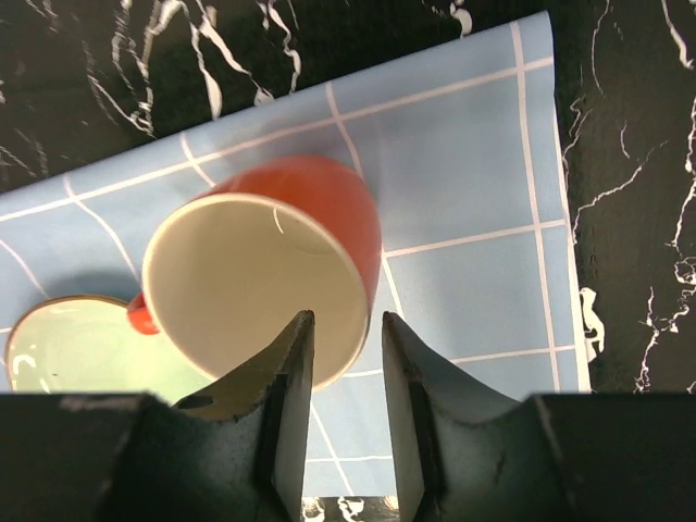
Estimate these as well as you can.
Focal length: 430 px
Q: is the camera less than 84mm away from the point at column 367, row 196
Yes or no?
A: no
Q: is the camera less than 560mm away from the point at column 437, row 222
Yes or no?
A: yes
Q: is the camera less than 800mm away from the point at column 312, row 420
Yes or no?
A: yes
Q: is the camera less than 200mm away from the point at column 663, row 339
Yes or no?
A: no
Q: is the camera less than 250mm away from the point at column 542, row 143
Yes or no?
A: yes
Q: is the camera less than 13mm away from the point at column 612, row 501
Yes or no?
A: no
